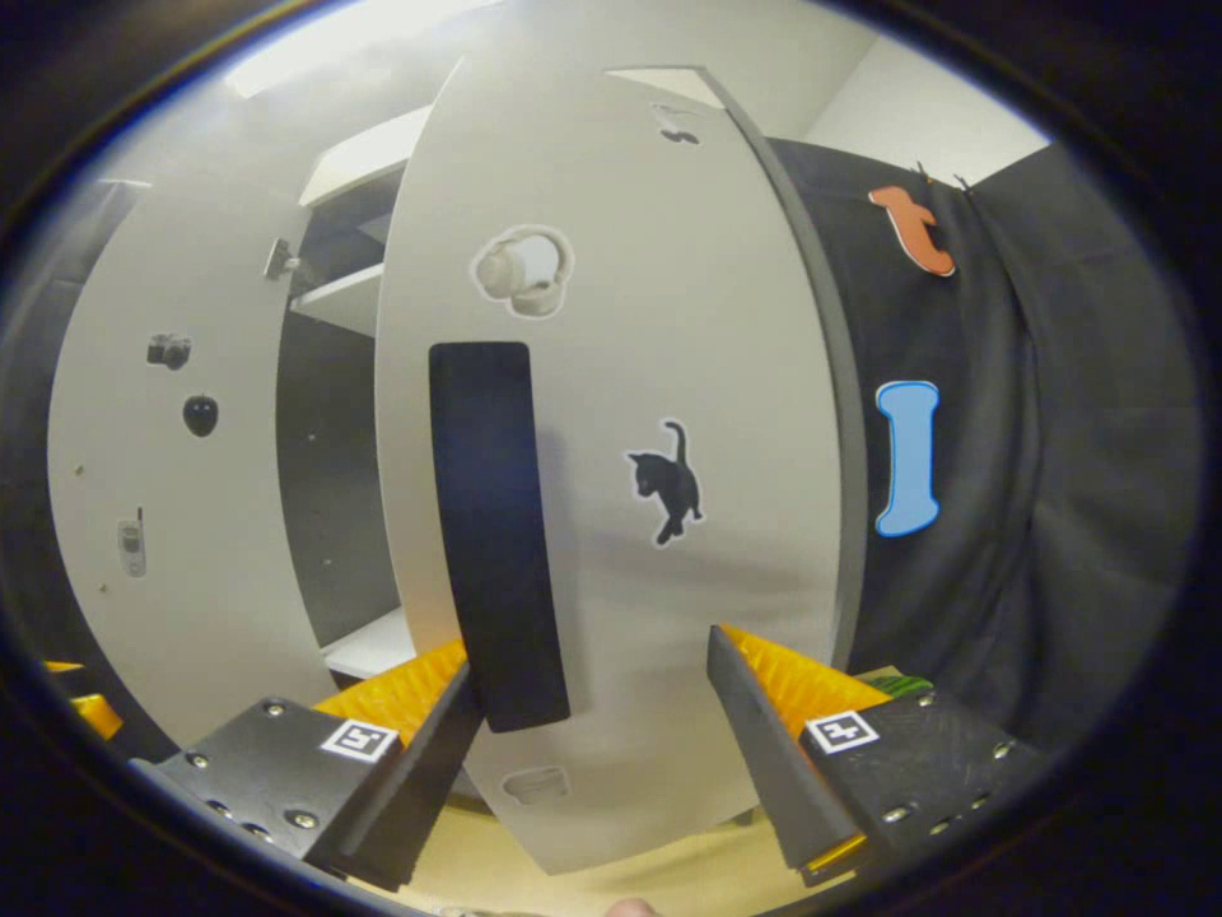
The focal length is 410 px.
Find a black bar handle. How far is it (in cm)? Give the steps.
Location: (486, 535)
Edge pixels: (443, 541), (544, 529)
Apparent size = √((544 − 443)² + (541 − 529)²) = 102 px
Actual size ≈ 3.1 cm
Distance = focal length × actual size / apparent size = 410 × 3.1 / 102 = 12.5 cm
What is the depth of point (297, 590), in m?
0.29
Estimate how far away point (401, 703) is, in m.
0.09
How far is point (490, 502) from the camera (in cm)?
11.5
